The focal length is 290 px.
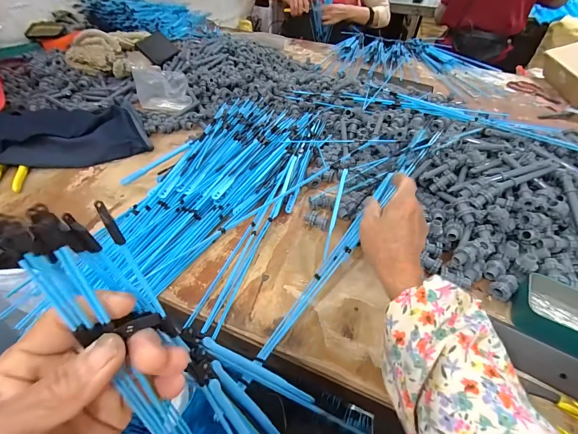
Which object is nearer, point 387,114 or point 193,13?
point 387,114

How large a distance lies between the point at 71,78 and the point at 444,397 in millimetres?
973

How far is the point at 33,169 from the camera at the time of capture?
51.7cm

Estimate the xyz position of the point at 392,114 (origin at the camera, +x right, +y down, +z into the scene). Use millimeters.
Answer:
(214, -213, 593)

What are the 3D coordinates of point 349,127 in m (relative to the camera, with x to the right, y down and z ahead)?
(0.126, -0.188, 0.600)

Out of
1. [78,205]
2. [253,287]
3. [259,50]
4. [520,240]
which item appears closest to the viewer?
[253,287]

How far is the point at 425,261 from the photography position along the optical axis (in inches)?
15.02

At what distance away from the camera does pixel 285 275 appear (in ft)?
1.24

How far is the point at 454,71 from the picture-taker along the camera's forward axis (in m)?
0.99

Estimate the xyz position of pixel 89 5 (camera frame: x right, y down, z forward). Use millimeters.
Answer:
(-779, -826, 1117)

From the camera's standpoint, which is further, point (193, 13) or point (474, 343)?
point (193, 13)

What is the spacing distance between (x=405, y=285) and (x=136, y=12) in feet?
4.92

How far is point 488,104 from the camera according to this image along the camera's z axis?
83.0 centimetres

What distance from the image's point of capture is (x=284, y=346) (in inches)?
12.24

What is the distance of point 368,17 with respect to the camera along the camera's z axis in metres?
1.36

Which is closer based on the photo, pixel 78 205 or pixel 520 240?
pixel 520 240

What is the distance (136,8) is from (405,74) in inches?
44.89

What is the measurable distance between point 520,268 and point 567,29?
2163mm

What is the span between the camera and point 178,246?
39.3 centimetres

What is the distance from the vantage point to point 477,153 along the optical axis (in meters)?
0.47

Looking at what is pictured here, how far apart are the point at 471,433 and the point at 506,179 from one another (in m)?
0.37

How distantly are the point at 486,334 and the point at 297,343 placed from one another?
178 millimetres

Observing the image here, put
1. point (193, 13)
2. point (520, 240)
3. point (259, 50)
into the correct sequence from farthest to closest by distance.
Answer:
point (193, 13), point (259, 50), point (520, 240)
